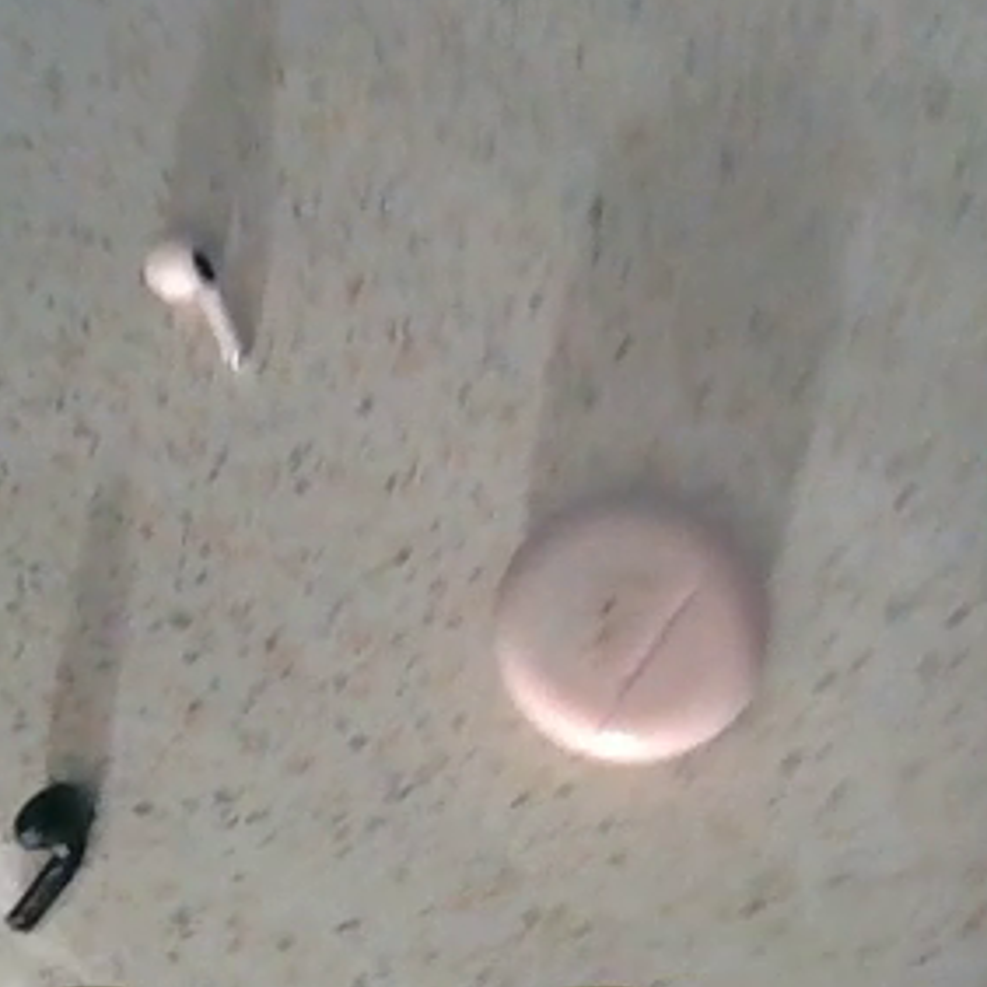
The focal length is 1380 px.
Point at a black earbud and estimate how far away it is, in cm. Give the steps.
Location: (57, 813)
Endpoints: (25, 928), (65, 783)
Apparent size = sqrt((65 - 25)^2 + (928 - 783)^2) = 150 px
Physical size: about 3.2 cm
Distance from the camera = focal length * physical size / apparent size = 1380 * 3.2 / 150 = 29.4 cm
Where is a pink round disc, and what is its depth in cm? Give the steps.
Location: (624, 603)
Endpoints: (498, 630), (761, 630)
Apparent size = 761 - 498 = 263 px
Physical size: about 4.6 cm
Distance from the camera = focal length * physical size / apparent size = 1380 * 4.6 / 263 = 24.1 cm
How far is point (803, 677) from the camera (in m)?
0.255
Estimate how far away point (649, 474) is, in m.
0.268
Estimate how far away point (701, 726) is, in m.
0.242
